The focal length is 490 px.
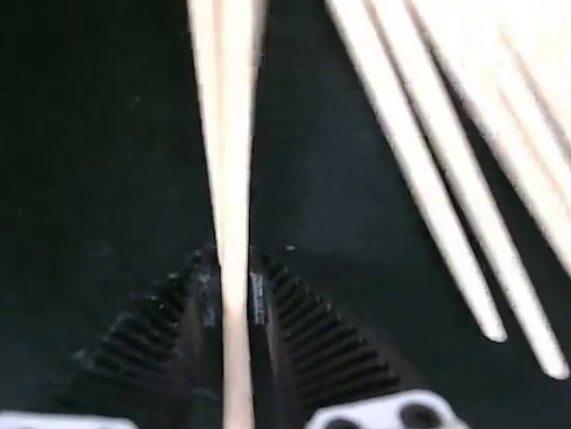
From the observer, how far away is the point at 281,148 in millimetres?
121

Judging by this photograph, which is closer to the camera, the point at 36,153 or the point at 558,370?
the point at 36,153

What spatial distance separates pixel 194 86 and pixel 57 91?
3.2 centimetres

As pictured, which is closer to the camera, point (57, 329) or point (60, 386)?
point (60, 386)

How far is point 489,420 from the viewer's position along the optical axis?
174 millimetres

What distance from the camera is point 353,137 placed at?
0.400ft

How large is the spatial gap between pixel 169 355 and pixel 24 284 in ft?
0.213

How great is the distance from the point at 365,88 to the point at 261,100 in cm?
2.5

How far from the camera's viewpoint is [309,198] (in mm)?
128

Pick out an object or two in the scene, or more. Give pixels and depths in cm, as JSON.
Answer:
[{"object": "wooden chopstick", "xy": [225, 140], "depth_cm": 11.1}]

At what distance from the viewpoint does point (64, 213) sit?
0.411 ft

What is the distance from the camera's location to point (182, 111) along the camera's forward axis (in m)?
0.115

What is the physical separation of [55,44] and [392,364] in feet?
0.320

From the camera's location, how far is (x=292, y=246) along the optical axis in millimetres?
135

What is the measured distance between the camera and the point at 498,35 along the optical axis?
11.1 centimetres

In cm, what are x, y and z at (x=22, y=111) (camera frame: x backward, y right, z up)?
(-11.2, -6.2, 2.4)

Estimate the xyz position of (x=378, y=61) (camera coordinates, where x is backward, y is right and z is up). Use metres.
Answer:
(-0.113, 0.021, 0.035)

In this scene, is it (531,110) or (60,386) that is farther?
(531,110)
